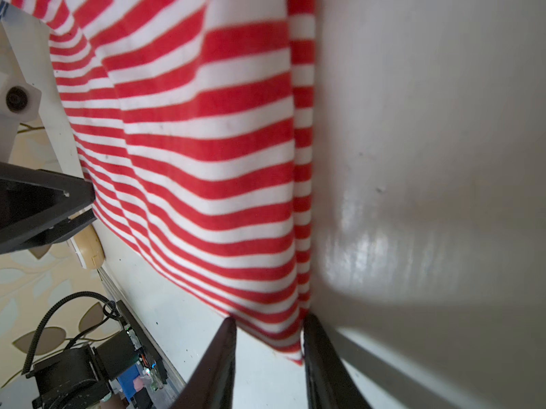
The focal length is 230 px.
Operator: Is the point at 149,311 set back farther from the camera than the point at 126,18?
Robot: Yes
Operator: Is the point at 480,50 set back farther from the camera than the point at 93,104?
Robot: No
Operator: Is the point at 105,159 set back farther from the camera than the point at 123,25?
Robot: Yes
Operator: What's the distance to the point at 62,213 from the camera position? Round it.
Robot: 7 in
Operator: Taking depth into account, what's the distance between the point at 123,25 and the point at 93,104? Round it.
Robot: 3 in
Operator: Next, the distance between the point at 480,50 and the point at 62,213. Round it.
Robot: 10 in
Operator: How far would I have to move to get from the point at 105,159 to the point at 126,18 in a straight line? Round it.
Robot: 4 in
